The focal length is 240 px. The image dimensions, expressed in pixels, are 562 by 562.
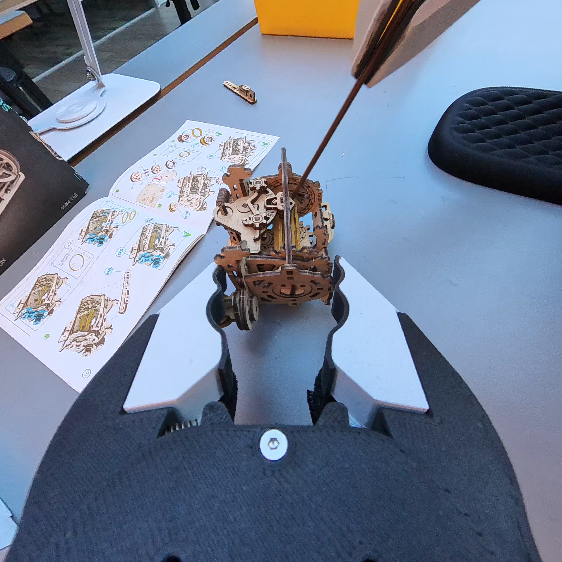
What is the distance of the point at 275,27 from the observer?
0.400m

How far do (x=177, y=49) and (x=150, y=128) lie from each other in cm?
25.1

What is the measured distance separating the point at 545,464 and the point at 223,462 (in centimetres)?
17.3

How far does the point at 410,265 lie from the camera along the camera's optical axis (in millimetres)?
180

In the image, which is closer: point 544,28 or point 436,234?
point 436,234

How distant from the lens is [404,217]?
0.201 meters

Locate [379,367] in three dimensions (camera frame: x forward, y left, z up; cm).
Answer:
(7.0, -2.9, -2.6)

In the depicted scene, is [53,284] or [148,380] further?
[53,284]

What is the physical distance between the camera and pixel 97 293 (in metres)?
0.205

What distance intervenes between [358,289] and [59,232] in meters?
0.312

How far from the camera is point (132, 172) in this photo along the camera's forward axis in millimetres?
272

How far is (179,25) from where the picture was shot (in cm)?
283.8

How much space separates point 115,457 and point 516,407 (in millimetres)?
189

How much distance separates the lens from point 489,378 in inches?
5.51

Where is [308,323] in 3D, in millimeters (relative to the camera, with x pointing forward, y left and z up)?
(170, -20, -30)

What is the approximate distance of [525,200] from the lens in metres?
0.193

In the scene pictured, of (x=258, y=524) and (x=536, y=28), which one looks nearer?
(x=258, y=524)
